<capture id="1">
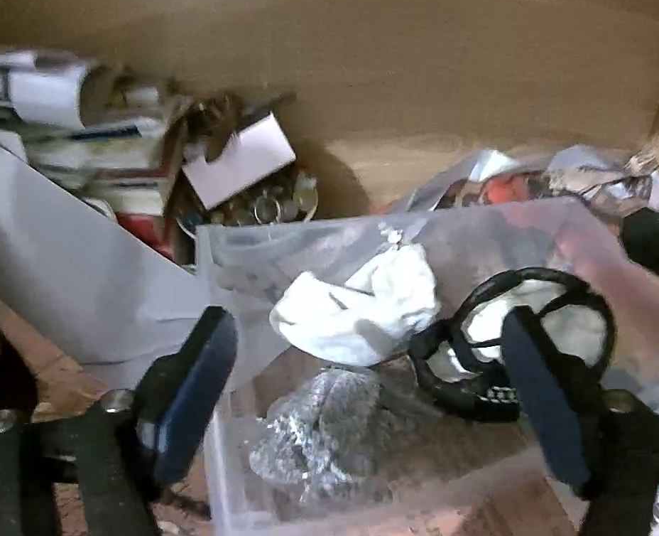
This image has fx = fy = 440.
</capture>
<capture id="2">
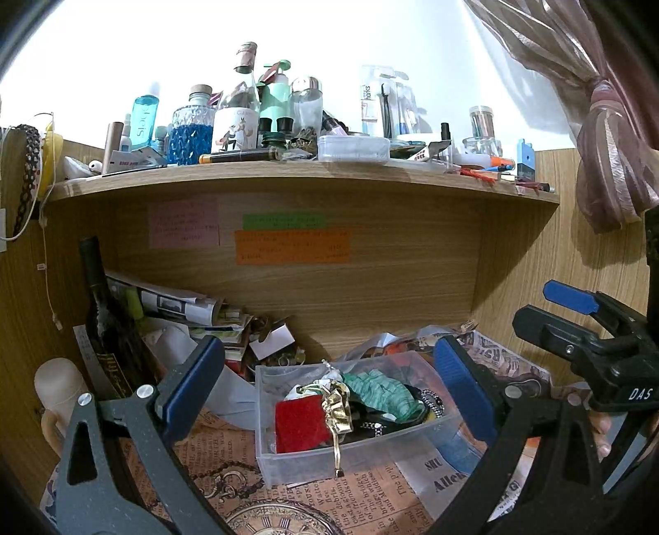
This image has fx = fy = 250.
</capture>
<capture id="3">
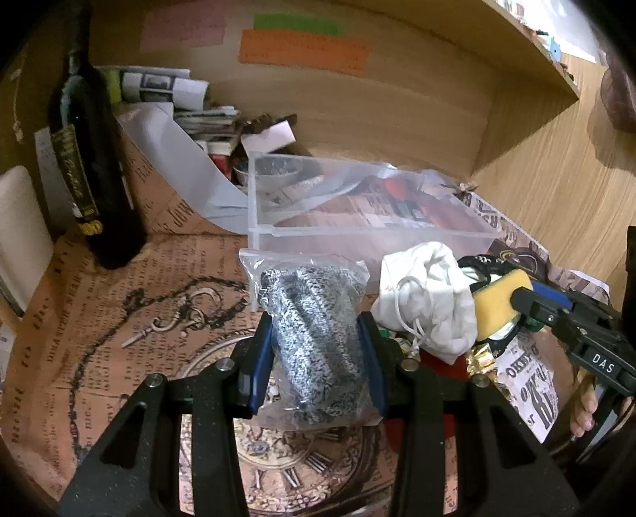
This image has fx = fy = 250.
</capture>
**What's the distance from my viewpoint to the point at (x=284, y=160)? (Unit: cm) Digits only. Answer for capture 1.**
28.3

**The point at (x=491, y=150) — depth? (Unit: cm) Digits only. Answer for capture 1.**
38.6

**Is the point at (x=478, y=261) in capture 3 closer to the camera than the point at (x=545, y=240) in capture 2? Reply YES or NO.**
YES

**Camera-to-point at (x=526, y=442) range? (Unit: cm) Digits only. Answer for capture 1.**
21.5

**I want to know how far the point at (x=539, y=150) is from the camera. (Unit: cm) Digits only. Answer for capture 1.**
39.9

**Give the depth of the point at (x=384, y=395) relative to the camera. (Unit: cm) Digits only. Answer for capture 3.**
6.7

